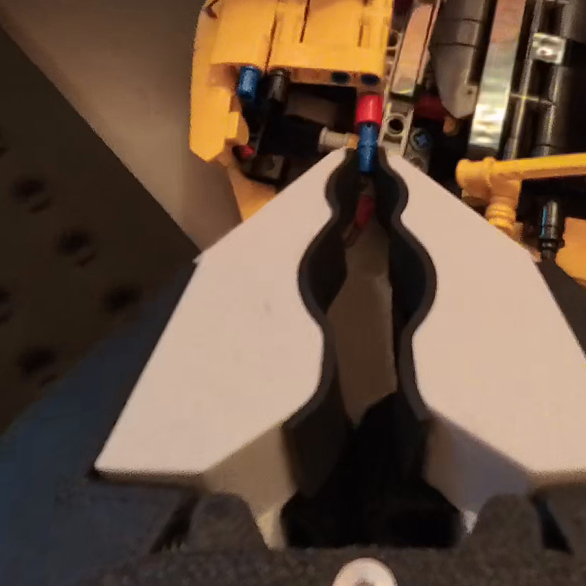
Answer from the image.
### Looking at this photo, what's the depth of the spot at (44, 562)? No need to be exact.
6 cm

### Which is the far one, the blue-and-red pin @ (366, 133) or the spot at (232, 352)?
the blue-and-red pin @ (366, 133)

### Depth estimate for the spot at (0, 336), please. No need to be exact.
16 cm

